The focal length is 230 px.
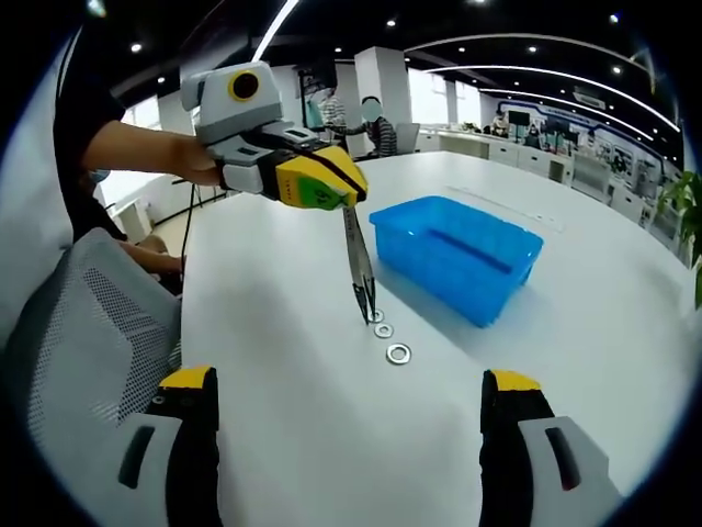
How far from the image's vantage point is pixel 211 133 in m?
0.133

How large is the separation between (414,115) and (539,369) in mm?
5453

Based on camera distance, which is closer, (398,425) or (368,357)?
(398,425)

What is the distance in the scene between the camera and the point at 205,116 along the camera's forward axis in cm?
12.1

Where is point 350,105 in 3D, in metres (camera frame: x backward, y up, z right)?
(-3.882, 3.326, -0.039)

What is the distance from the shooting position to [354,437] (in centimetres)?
11.6

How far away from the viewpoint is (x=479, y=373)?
139 mm

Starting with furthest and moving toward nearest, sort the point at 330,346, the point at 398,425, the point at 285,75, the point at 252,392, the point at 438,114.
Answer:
the point at 438,114, the point at 285,75, the point at 330,346, the point at 252,392, the point at 398,425

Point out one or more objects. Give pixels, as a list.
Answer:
- tweezers (360, 265)
- mesh chair (76, 328)

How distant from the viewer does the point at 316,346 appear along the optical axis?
7.06 inches

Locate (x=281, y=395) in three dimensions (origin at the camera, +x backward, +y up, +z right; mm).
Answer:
(-143, -91, -51)

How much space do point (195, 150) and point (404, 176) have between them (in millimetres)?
554

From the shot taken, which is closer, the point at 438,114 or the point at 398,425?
the point at 398,425

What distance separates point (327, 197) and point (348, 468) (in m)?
0.158

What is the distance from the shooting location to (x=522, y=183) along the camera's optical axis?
547mm

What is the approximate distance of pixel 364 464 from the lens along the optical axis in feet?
0.327

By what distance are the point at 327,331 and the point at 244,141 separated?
17.2 centimetres

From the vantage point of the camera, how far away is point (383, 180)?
569mm
